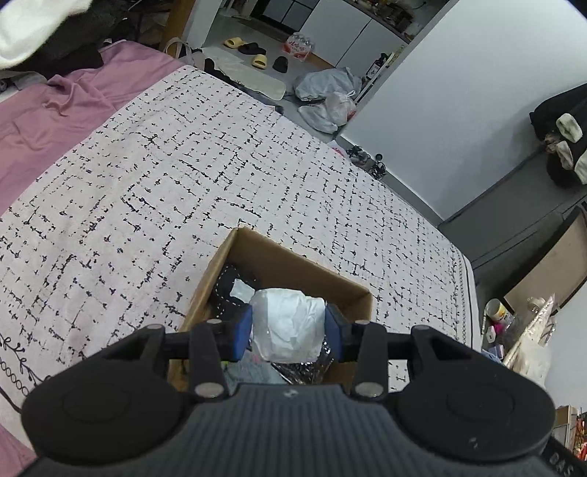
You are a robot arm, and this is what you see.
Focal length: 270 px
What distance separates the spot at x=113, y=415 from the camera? 1.7 inches.
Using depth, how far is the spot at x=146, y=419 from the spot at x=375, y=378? 2.3 inches.
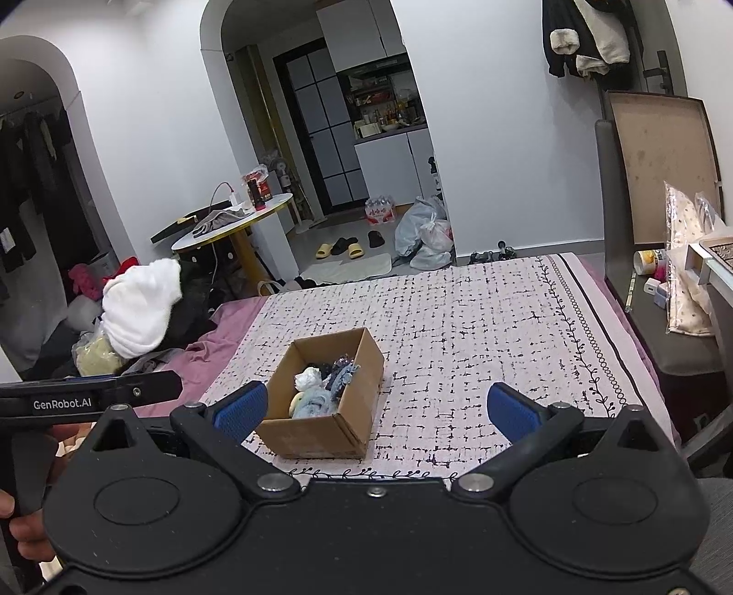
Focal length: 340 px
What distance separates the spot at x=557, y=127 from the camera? 52.7 inches.
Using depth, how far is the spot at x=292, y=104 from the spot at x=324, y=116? 15.0 inches.
